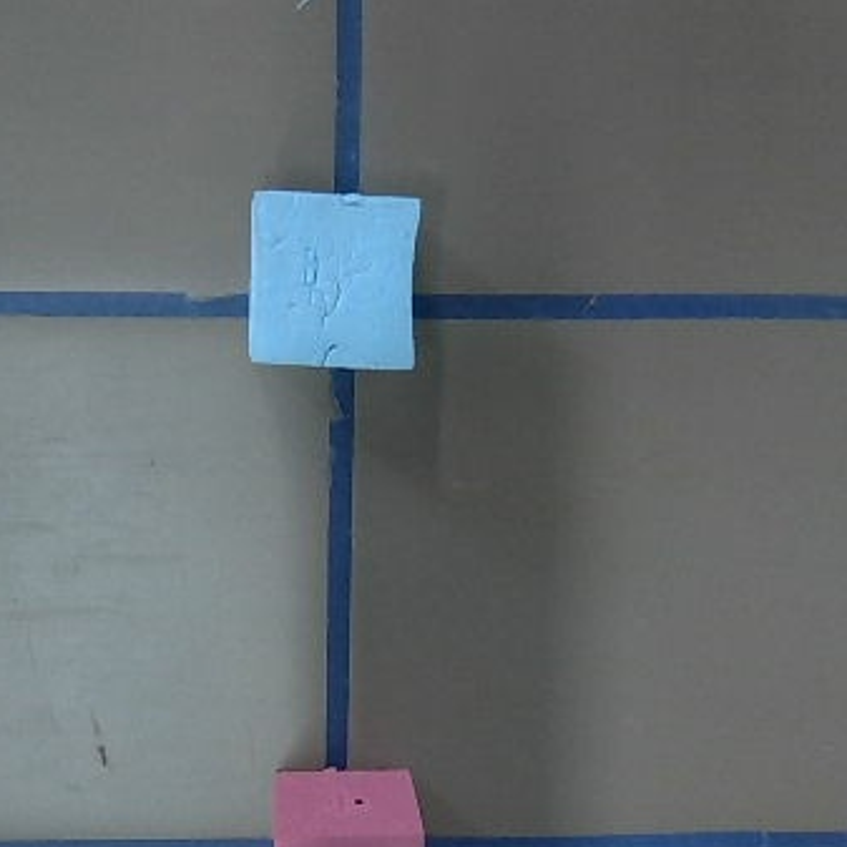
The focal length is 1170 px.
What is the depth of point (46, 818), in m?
0.515
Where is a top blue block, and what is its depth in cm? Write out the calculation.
Pixel: (333, 255)
Opposite edges: (330, 364), (336, 194)
Span in pixels = √((336 - 330)² + (364 - 194)²) = 170 px
Actual span ≈ 5.9 cm
Distance from the camera = focal length × actual span / span in pixels = 1170 × 5.9 / 170 = 40.6 cm
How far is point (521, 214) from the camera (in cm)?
46.6
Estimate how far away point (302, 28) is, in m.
0.449
